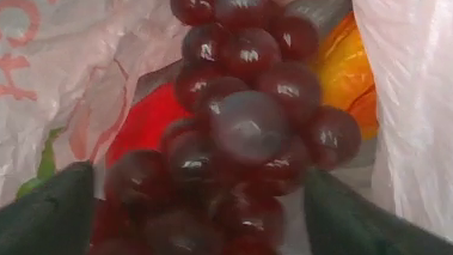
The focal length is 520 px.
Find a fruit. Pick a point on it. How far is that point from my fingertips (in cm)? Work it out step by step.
Where the fingertips would meet: at (196, 177), depth ≈ 14.9 cm
Fruit: at (331, 129), depth ≈ 14.7 cm
Forward = object depth − fingertip depth = 14.7 − 14.9 = -0.2 cm
Right of the fingertips ≈ 3.8 cm
Down from the fingertips ≈ -1.4 cm
Straight-line distance = √(forward² + right² + down²) = √((-0.2)² + 3.8² + (-1.4)²) = 4.1 cm
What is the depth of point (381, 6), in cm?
11.9
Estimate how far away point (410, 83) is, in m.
0.12
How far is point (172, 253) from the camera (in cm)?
14.1
